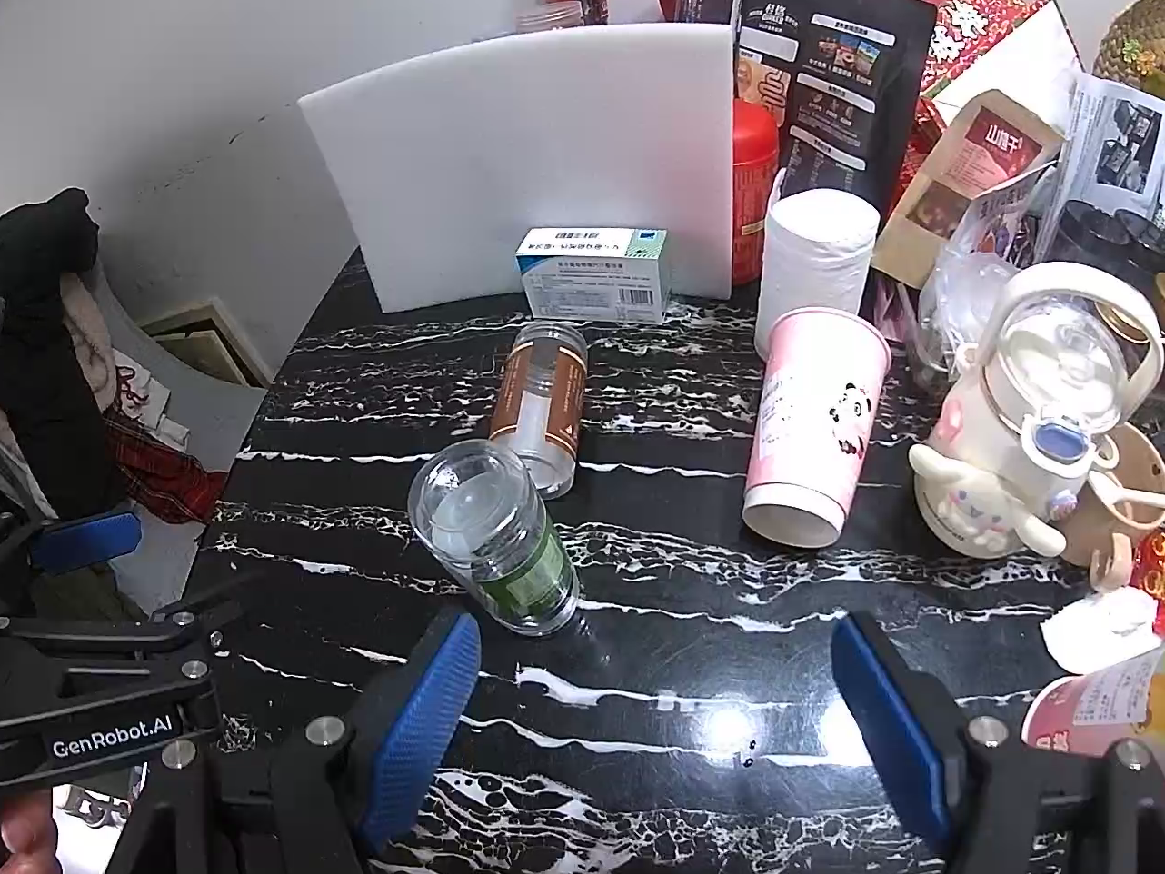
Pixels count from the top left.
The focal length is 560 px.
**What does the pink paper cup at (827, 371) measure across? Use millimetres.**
71 mm

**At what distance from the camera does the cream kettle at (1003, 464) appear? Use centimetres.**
25.3 cm

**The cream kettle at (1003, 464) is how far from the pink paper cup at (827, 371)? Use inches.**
4.9 in

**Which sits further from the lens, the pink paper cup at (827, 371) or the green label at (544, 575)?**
the pink paper cup

